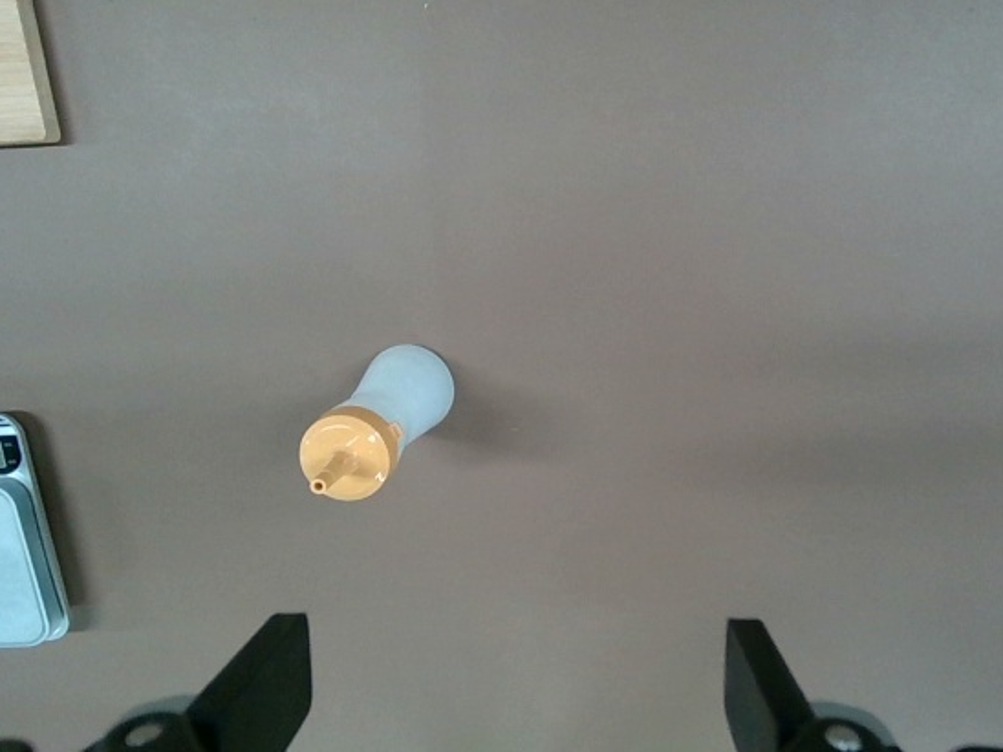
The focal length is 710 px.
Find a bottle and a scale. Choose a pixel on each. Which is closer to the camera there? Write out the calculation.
Bottle: pixel (352, 447), depth: about 40.0 cm
Scale: pixel (22, 591), depth: about 57.5 cm
Comparison: 40.0 < 57.5
Answer: bottle
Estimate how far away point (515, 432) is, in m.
0.567
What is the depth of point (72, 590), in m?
0.614
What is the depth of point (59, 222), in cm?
53.4
